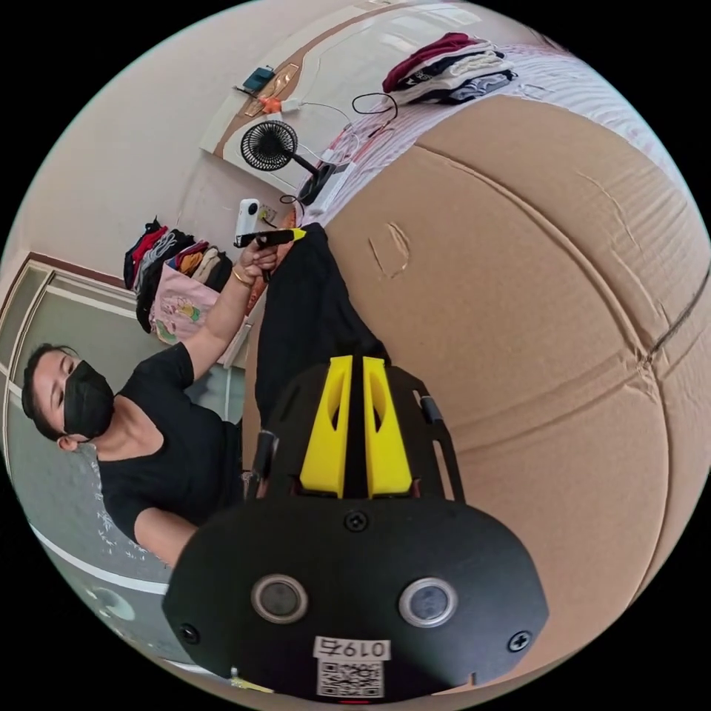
the spot at 351,184 range from camera: 50.0 cm
farther item, the spot at 471,430 vs the spot at 198,290: the spot at 198,290
lens-to-spot at 490,395 distance: 16.0 cm
closest between the spot at 464,379 and the spot at 215,265: the spot at 464,379
range the spot at 198,290 to the spot at 351,184: 111.1 cm
the spot at 509,383 camera range: 15.0 cm
